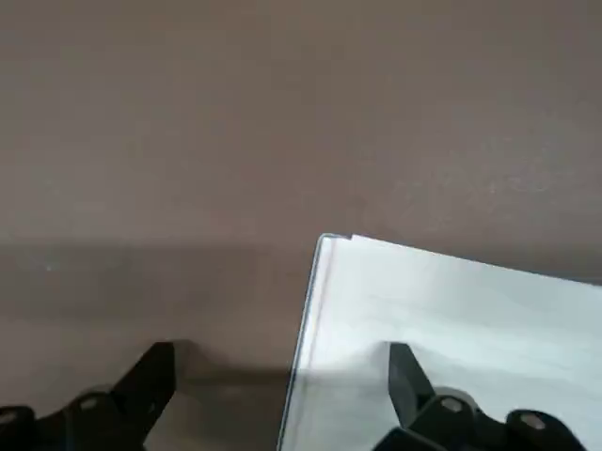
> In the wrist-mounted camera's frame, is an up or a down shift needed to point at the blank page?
up
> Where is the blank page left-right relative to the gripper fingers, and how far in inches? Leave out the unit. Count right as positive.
+3.4
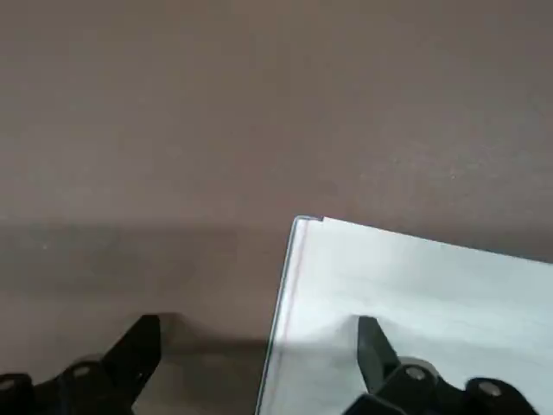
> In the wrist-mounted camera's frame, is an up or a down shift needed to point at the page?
up
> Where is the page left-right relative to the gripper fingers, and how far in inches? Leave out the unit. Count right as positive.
+3.4
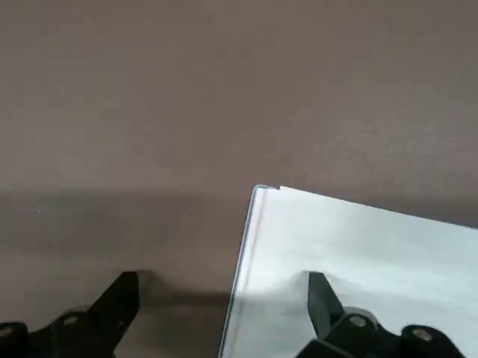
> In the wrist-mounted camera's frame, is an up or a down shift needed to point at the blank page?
up
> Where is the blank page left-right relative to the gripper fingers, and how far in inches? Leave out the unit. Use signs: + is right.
+3.4
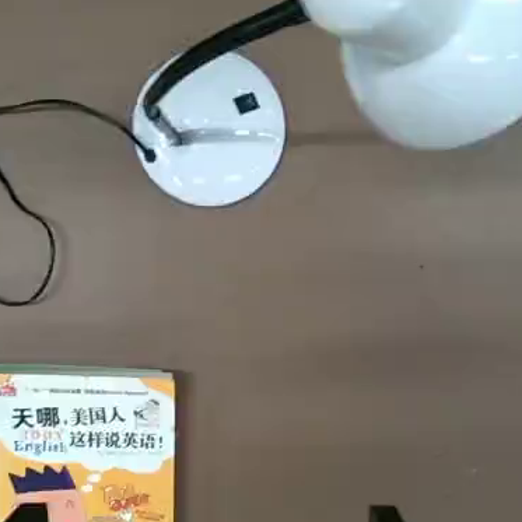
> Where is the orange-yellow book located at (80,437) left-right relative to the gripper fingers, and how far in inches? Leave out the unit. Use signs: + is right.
-6.0
